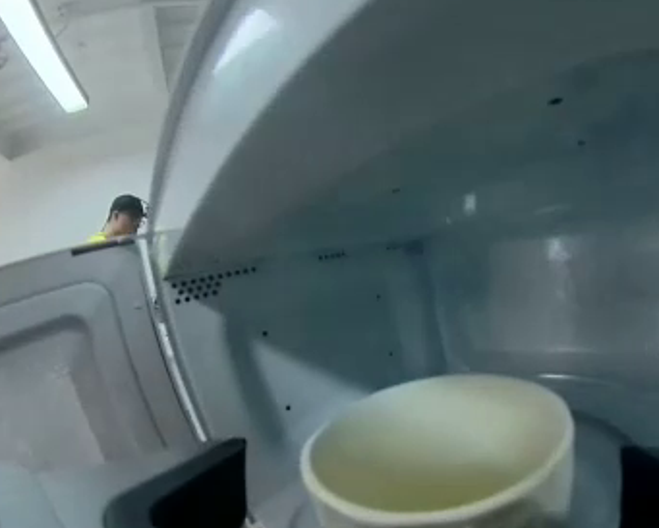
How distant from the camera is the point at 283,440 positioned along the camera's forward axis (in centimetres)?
20.6

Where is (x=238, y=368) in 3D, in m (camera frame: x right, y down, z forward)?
(-0.066, 0.070, 0.203)

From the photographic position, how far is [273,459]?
195 millimetres

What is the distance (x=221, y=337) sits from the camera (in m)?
0.200

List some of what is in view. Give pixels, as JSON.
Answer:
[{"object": "cream cup", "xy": [453, 501]}]

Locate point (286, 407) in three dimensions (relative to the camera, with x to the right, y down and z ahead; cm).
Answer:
(-3.8, 10.9, 22.0)

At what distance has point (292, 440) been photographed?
0.210 meters

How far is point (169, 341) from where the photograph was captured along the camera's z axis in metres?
0.172

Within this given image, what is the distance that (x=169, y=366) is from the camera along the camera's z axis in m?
0.170

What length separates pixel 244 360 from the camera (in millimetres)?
207

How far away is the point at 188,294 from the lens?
190mm
